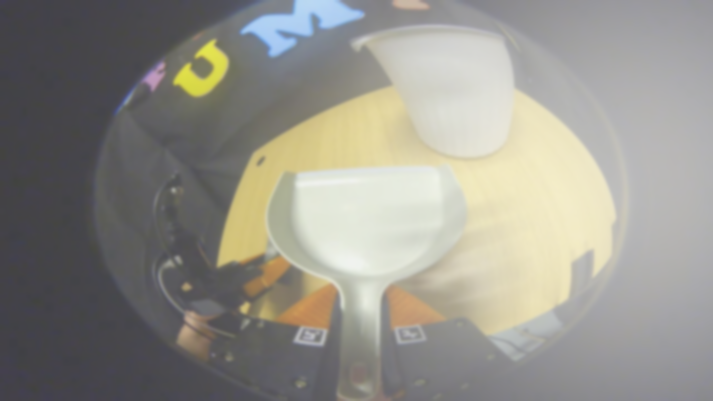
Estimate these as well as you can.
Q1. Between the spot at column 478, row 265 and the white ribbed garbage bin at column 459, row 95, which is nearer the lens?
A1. the white ribbed garbage bin at column 459, row 95

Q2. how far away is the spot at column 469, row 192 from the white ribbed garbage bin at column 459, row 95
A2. 14.8cm

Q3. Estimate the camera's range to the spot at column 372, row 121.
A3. 39.6cm

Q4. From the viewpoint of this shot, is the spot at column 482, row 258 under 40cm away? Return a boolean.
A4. true

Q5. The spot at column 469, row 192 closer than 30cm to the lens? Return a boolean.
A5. true

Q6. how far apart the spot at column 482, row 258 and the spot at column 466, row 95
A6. 21.5cm

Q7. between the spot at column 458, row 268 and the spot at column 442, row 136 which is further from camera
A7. the spot at column 442, row 136

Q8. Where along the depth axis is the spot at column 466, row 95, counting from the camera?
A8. 13.2cm

